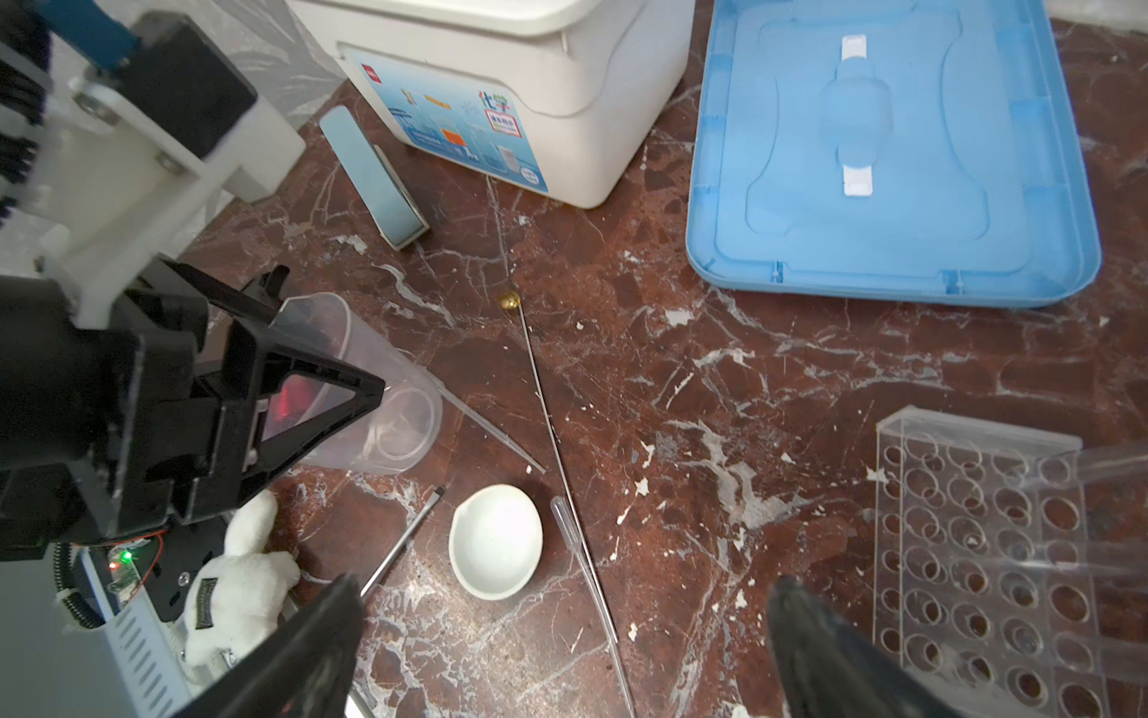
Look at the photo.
the small white dish width estimate	0.06 m
d(the white bin at pixel (528, 88), the small white dish at pixel (496, 527))	0.27 m
the white bin depth	0.26 m
